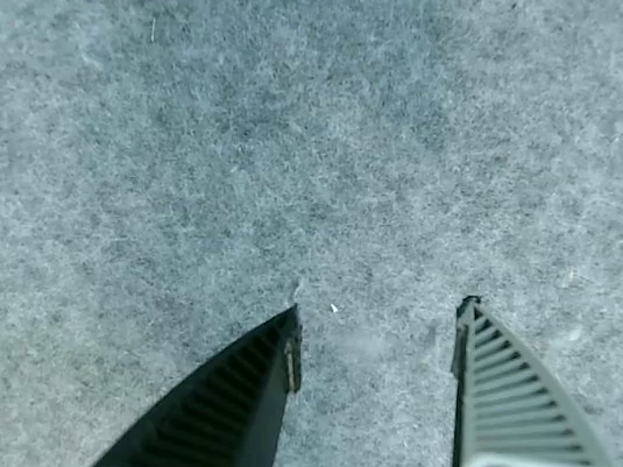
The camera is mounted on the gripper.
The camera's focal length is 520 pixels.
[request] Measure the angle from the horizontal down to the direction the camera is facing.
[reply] 77 deg
